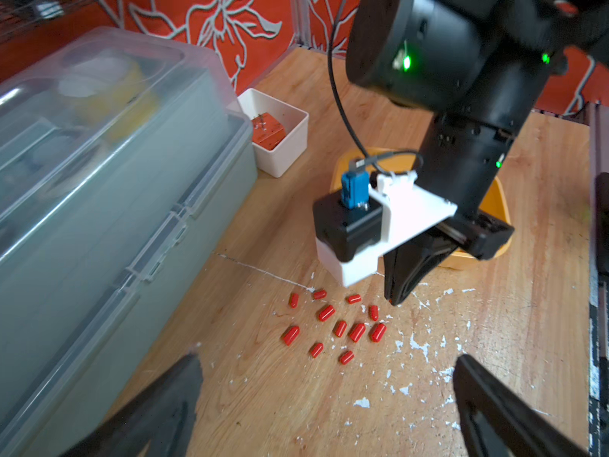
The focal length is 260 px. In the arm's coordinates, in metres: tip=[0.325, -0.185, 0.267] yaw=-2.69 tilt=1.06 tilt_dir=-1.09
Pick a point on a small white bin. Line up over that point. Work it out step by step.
Small white bin: at (274, 160)
Where the gripper would land: (332, 391)
Offset right in the picture ≈ -0.089 m
Offset up in the picture ≈ 0.304 m
Picture right, in the arm's axes = (cos(yaw), sin(yaw)) = (cos(-2.69), sin(-2.69)) = (-0.900, -0.436)
Picture up, in the arm's axes = (-sin(yaw), cos(yaw)) = (0.436, -0.900)
Move = offset right × picture right + offset up × picture up = -0.089 × (-0.900, -0.436) + 0.304 × (0.436, -0.900) = (0.213, -0.235) m
New position = tip + move = (0.325, -0.185) + (0.213, -0.235) = (0.538, -0.420) m
Distance to move = √(0.213² + (-0.235)²) = 0.317 m
Lined up to begin with (within 0.02 m)? 0.317 ≥ 0.02, so no
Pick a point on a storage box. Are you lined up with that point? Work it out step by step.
Storage box: at (104, 170)
Where the gripper would land: (332, 391)
Offset right in the picture ≈ -0.198 m
Offset up in the picture ≈ 0.151 m
Picture right, in the arm's axes = (cos(yaw), sin(yaw)) = (cos(-2.69), sin(-2.69)) = (-0.900, -0.436)
Picture up, in the arm's axes = (-sin(yaw), cos(yaw)) = (0.436, -0.900)
Move = offset right × picture right + offset up × picture up = -0.198 × (-0.900, -0.436) + 0.151 × (0.436, -0.900) = (0.244, -0.050) m
New position = tip + move = (0.325, -0.185) + (0.244, -0.050) = (0.569, -0.235) m
Distance to move = √(0.244² + (-0.050)²) = 0.249 m
Lined up (within 0.02 m)? 0.249 ≥ 0.02, so no
